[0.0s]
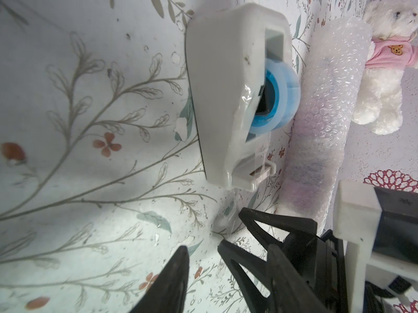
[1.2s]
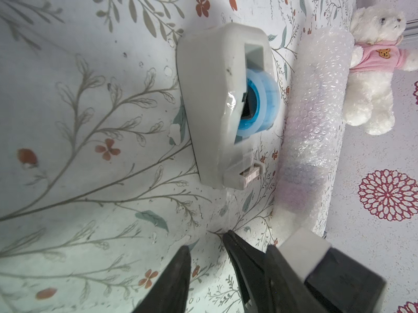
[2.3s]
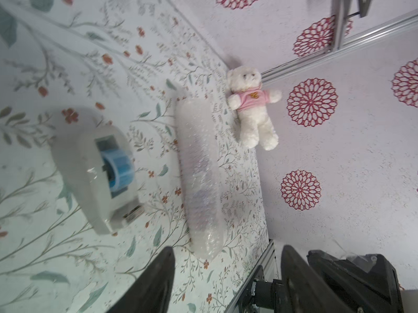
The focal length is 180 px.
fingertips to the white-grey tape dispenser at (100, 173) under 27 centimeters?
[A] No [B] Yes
[B] Yes
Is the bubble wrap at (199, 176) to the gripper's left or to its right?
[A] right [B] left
[B] left
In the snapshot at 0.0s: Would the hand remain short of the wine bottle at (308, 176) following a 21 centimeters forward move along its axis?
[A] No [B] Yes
[A] No
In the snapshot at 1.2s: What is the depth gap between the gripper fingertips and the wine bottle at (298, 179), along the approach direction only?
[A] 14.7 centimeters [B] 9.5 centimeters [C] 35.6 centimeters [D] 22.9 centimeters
[A] 14.7 centimeters
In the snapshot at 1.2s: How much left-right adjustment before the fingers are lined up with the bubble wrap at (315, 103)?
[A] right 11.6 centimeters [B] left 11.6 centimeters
[A] right 11.6 centimeters
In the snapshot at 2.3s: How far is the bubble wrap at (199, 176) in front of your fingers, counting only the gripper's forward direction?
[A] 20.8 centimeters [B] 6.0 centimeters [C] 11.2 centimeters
[A] 20.8 centimeters
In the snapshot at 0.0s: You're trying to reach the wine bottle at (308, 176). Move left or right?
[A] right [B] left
[A] right
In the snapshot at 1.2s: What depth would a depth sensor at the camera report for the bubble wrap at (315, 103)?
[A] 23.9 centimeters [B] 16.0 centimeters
[A] 23.9 centimeters
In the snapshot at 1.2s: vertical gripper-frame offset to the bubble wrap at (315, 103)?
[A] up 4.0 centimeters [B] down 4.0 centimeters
[A] up 4.0 centimeters
